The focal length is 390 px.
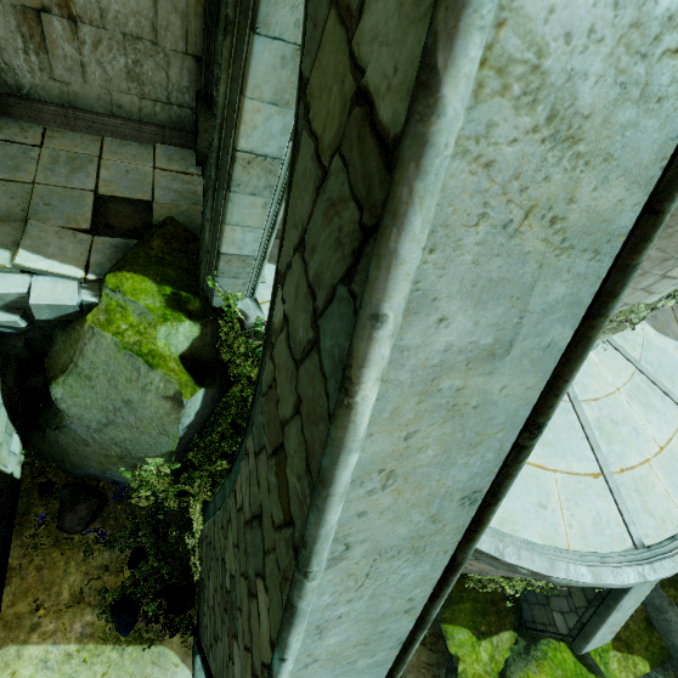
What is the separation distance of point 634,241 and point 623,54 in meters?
0.45

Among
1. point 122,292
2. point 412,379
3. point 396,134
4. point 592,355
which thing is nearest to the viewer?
point 396,134

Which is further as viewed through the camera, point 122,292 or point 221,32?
point 122,292

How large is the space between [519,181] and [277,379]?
125cm

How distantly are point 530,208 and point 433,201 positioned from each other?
0.29 metres

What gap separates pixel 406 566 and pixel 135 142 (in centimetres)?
790

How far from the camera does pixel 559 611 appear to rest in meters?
7.63

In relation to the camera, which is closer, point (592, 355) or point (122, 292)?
point (122, 292)

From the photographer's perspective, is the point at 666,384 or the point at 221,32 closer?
the point at 221,32

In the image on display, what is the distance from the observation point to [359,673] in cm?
201

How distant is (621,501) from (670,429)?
2.82 meters

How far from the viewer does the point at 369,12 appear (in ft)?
3.17

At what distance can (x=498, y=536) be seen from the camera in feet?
19.1

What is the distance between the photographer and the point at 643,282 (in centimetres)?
663

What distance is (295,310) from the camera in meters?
1.51

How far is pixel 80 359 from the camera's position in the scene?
5471mm

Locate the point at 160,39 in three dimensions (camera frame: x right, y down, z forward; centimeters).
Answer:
(-267, -449, 592)

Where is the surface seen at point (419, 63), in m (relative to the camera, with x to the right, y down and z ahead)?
(0.14, -0.49, 0.70)

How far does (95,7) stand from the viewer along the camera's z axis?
215 inches

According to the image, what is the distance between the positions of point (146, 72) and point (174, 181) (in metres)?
1.62

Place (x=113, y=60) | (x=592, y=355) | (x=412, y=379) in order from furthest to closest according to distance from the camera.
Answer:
1. (x=592, y=355)
2. (x=113, y=60)
3. (x=412, y=379)

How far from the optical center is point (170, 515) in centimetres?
739

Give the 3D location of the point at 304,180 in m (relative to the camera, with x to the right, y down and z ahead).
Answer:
(-0.13, -0.58, 1.44)
